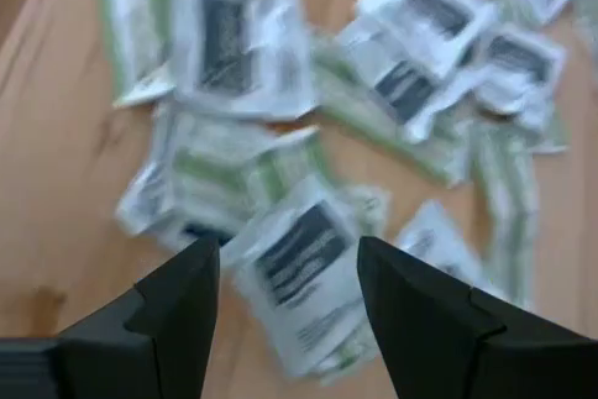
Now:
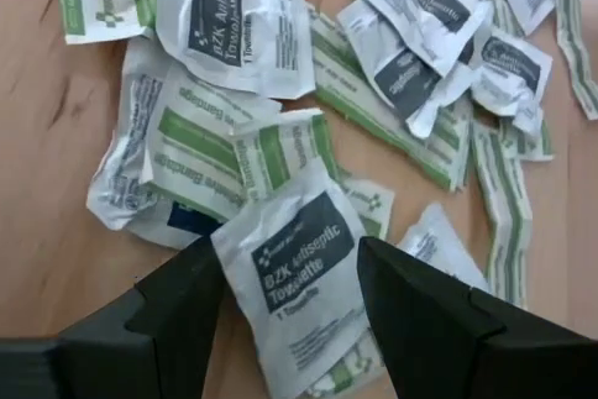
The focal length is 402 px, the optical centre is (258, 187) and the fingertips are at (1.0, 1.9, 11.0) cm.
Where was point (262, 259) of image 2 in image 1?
[267, 263]
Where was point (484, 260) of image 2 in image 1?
[485, 249]
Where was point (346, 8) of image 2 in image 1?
[346, 27]
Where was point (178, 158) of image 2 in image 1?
[193, 184]
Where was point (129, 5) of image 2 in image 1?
[159, 64]
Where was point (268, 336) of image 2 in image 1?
[276, 325]
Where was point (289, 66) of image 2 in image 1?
[289, 90]
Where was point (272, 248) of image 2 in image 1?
[275, 253]
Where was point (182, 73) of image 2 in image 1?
[196, 113]
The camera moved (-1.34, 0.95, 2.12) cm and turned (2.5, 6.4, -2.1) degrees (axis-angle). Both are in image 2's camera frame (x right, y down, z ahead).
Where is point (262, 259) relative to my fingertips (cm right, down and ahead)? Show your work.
Same point in image 1: (267, 263)
Lens distortion: small
With the camera's turn undone = (267, 263) rotated by (-2.5, -6.4, 2.1) degrees = (219, 281)
Parallax in x = 219 - 262 = -43 px
Pixels from centre = 219 - 258 = -39 px
Depth = (focal length · move right - pixels from centre · move ahead) / parallax = (402 · (-1.34) - (-39) · 2.12) / (-43) = (-538.68 - (-82.68)) / (-43) = -456 / (-43) = 10.6 cm
Right of the camera = (x - centre x) · depth / focal length = (262 - 258) · 10.6 / 402 = 0.1 cm
Down from the camera = (y - centre y) · depth / focal length = (259 - 187) · 10.6 / 402 = 1.9 cm
From the fingertips = (right, down, depth) - fingertips = (0.1, 1.9, 10.6) - (1.0, 1.9, 11.0) = (-0.9, 0.0, -0.4) cm
Would closing now pinch that exact spot? yes
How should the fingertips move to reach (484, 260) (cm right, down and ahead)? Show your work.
Same point in image 1: (485, 249)
Lens distortion: small
With the camera's turn undone = (485, 249) rotated by (-2.5, -6.4, 2.1) degrees = (428, 270)
Parallax in x = 428 - 484 = -56 px
Pixels from centre = 428 - 258 = 170 px
Depth = (focal length · move right - pixels from centre · move ahead) / parallax = (402 · (-1.34) - 170 · 2.12) / (-56) = (-538.68 - 360.4) / (-56) = -899.08 / (-56) = 16.1 cm
Right of the camera ≈ 9.2 cm
Down from the camera ≈ 2.9 cm
From the fingertips = (right, down, depth) - fingertips = (9.2, 2.9, 16.1) - (1.0, 1.9, 11.0) = (8.2, 1.0, 5.1) cm
Would closing now pinch that exact spot? no
